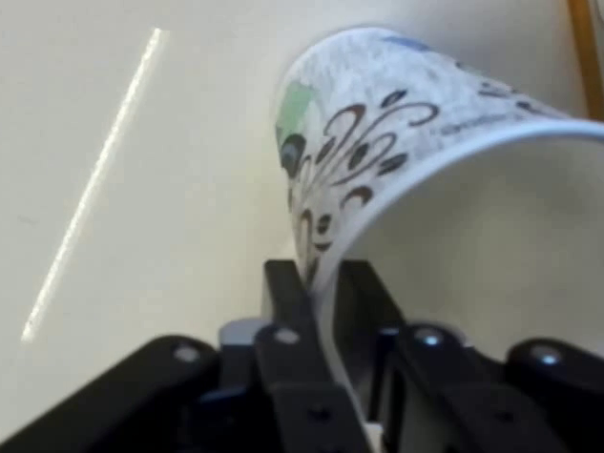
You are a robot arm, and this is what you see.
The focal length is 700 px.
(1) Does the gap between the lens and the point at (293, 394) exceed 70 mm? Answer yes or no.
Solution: Yes
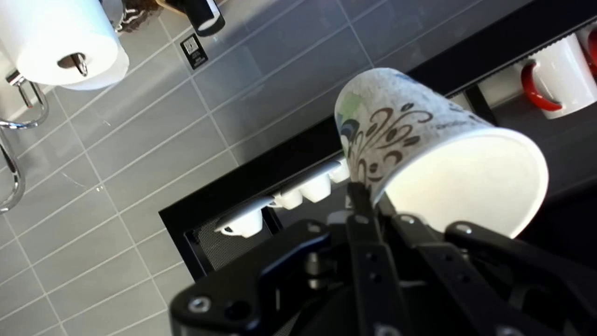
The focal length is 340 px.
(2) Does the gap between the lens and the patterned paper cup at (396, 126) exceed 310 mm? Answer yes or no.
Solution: No
